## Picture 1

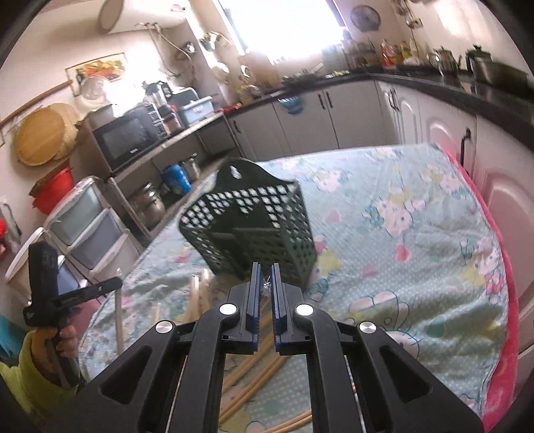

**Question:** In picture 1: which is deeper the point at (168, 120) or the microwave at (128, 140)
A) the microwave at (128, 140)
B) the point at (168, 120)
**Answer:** B) the point at (168, 120)

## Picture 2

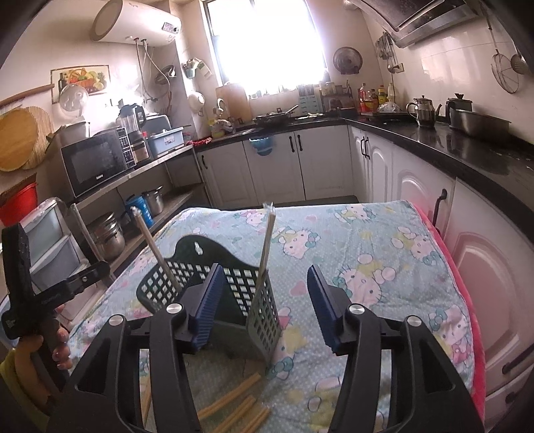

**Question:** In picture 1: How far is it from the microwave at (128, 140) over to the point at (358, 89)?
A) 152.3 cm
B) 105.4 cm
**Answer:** A) 152.3 cm

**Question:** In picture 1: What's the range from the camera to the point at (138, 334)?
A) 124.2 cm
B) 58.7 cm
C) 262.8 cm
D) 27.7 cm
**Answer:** D) 27.7 cm

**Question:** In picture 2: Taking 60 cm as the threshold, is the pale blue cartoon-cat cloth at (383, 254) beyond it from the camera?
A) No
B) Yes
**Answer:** A) No

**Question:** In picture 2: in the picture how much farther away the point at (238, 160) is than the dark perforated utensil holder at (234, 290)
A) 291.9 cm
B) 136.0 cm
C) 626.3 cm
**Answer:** B) 136.0 cm

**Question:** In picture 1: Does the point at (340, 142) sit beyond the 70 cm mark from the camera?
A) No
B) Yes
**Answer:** B) Yes

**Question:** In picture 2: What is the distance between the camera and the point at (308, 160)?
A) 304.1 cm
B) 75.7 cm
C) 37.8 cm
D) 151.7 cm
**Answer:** D) 151.7 cm

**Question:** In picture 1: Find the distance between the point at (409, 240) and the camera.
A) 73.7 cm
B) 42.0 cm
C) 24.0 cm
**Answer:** C) 24.0 cm

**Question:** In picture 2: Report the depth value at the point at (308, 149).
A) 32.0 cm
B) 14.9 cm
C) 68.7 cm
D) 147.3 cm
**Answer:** D) 147.3 cm

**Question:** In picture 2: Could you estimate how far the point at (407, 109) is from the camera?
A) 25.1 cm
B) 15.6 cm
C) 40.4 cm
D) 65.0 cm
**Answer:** D) 65.0 cm

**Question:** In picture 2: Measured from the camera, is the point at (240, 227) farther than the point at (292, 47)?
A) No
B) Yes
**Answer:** A) No

